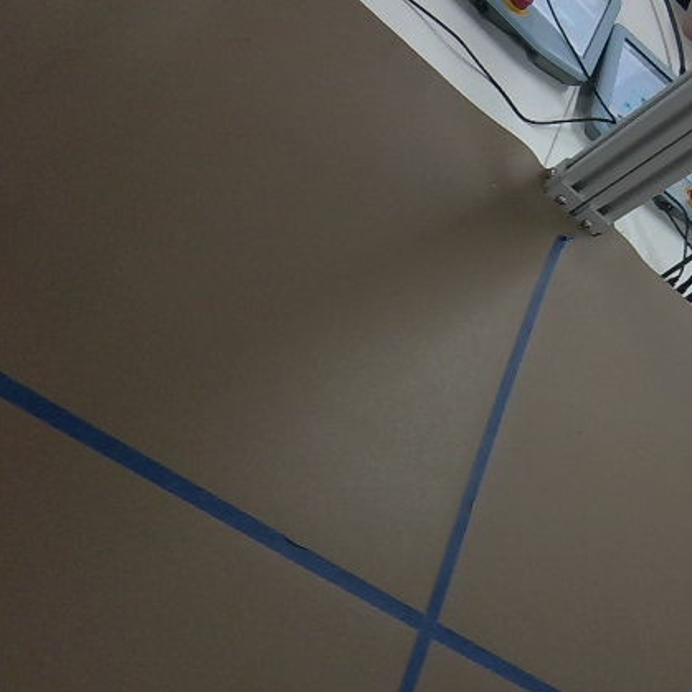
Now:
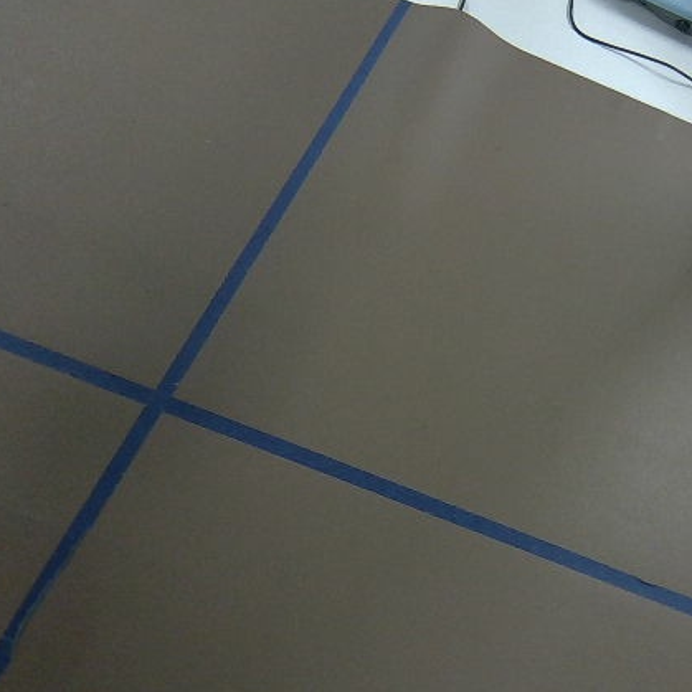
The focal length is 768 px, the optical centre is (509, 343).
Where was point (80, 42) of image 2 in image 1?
out of view
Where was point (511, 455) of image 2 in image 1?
[171, 376]
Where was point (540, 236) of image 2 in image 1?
[273, 152]
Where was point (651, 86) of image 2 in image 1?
[436, 53]
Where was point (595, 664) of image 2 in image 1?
[211, 624]
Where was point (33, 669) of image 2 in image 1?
out of view
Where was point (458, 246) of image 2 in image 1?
[171, 131]
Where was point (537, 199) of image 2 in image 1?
[280, 111]
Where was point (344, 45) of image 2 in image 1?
out of view
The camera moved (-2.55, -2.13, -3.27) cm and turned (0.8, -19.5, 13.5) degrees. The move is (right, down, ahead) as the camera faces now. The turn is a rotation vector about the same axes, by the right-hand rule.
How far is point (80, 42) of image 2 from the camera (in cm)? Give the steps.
Match in image 1: out of view, so can't triangulate
Depth by eye: about 53.9 cm
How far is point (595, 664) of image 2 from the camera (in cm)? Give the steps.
Match in image 1: (211, 624)
Lens distortion: small
With the camera's turn undone = (211, 624) rotated by (-0.8, 19.5, -13.5) degrees = (553, 650)
Disparity in x = 553 - 595 = -42 px
Pixels from centre = 553 - 509 = 44 px
Depth = (focal length * move right - pixels from centre * move ahead) / disparity = (768 * (-2.55) - 44 * (-3.27)) / (-42) = (-1958.4 - (-143.88)) / (-42) = -1814.52 / (-42) = 43.2 cm
